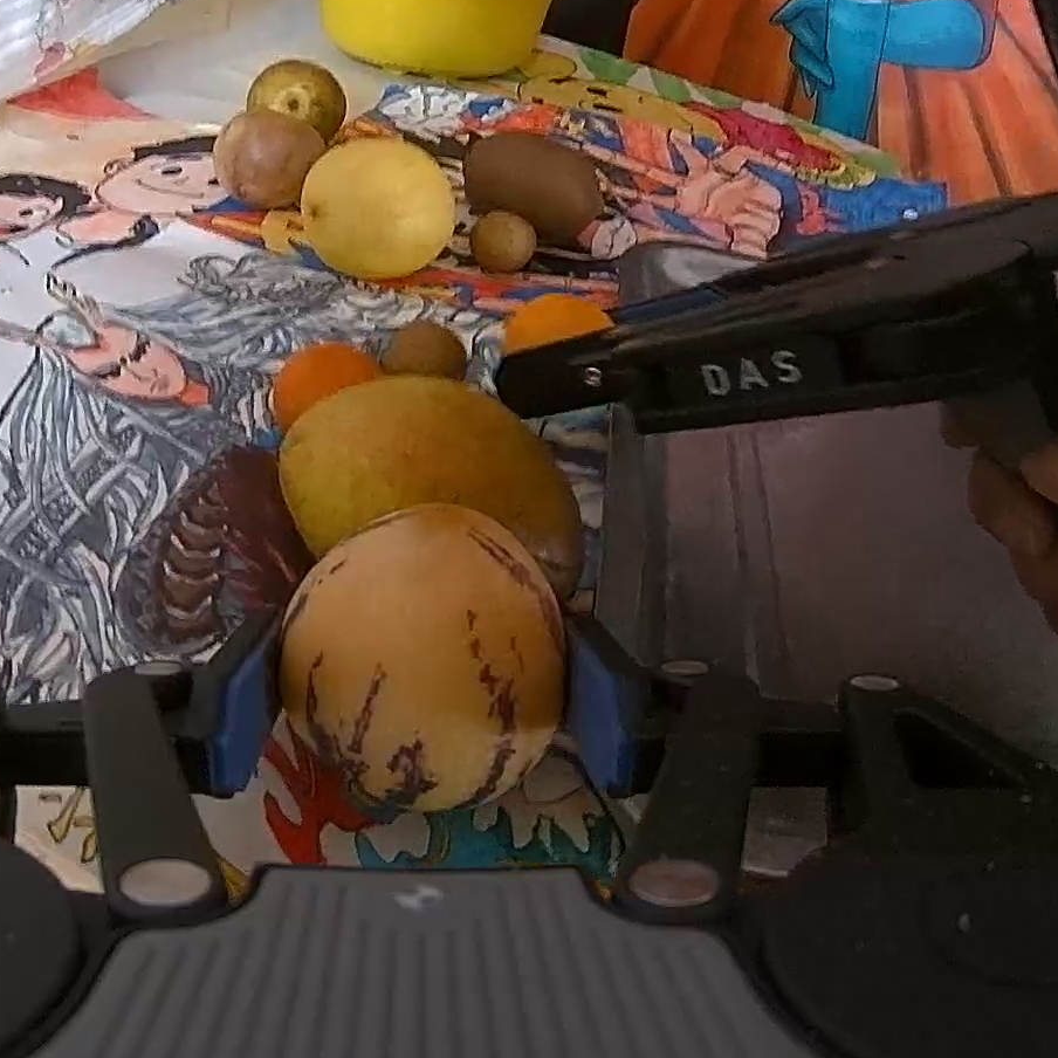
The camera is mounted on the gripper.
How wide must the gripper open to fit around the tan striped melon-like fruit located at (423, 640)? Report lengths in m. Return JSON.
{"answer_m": 0.044}
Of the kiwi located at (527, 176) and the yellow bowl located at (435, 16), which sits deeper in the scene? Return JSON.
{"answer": "yellow bowl"}
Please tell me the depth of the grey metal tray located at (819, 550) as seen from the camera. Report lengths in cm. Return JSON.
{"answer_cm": 23.7}
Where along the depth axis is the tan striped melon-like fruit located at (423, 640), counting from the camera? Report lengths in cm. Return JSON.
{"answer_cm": 12.1}
